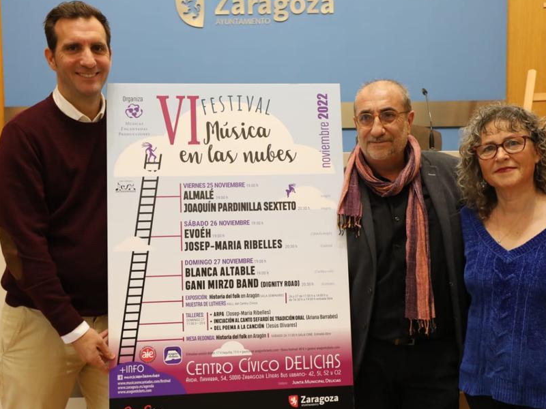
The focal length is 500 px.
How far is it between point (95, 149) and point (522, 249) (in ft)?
4.30

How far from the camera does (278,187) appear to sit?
1707 millimetres

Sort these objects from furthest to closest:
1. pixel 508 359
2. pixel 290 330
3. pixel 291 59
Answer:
1. pixel 291 59
2. pixel 290 330
3. pixel 508 359

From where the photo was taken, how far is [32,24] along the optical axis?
4150 mm

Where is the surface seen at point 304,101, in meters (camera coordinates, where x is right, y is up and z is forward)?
(0.11, 0.36, 1.76)

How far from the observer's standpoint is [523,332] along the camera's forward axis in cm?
139

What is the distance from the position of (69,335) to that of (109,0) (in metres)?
3.47

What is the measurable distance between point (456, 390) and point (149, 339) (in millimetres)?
973

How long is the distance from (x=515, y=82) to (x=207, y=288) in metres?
3.83

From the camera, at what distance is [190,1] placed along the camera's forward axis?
421cm

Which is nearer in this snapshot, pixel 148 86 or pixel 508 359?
pixel 508 359

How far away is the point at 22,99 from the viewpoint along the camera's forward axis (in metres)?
4.23

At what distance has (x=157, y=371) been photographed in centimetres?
158

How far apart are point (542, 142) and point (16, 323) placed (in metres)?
1.68

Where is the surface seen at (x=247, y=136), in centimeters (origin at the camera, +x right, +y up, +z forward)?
(-9, 23, 173)

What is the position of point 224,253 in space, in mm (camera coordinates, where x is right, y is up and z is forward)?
(-162, -161, 1658)

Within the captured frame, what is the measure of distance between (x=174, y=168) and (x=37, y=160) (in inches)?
16.5

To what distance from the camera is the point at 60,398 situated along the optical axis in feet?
5.32

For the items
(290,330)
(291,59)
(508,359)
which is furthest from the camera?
(291,59)

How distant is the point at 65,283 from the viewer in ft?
5.08

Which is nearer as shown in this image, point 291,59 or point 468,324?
point 468,324

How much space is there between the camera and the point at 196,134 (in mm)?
1705

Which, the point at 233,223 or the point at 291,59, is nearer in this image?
the point at 233,223
